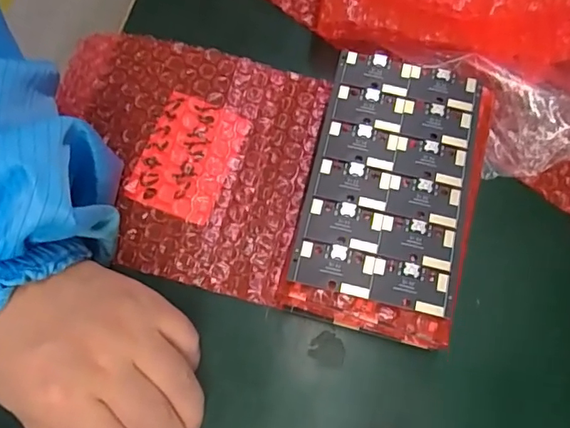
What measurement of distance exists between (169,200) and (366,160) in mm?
111

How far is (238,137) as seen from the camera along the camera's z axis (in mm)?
296

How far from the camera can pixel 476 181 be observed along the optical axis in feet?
0.872

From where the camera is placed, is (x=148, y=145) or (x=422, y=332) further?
(x=148, y=145)

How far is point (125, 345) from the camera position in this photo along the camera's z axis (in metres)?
0.222

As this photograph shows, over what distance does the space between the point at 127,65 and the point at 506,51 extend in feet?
0.758

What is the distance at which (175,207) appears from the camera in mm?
284

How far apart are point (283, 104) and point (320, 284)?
0.120 meters

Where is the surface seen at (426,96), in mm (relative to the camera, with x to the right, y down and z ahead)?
(77, -64, 277)

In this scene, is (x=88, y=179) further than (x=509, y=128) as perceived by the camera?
No

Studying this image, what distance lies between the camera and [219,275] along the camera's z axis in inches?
10.80

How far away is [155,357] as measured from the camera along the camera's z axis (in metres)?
0.228

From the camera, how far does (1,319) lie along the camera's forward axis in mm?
216

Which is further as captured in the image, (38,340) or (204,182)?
(204,182)

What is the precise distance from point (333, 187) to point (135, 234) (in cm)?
11.1

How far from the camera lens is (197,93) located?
11.86 inches

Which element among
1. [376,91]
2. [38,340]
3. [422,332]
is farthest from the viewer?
[376,91]

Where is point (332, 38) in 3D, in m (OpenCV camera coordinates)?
(0.030, -0.111, 0.322)

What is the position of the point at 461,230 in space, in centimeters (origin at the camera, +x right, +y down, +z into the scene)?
(8.8, 0.8, 25.4)

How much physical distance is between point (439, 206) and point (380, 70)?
0.082m

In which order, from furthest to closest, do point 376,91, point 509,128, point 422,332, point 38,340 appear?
1. point 509,128
2. point 376,91
3. point 422,332
4. point 38,340

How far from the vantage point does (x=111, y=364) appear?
0.217 meters

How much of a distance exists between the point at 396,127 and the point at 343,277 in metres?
0.087
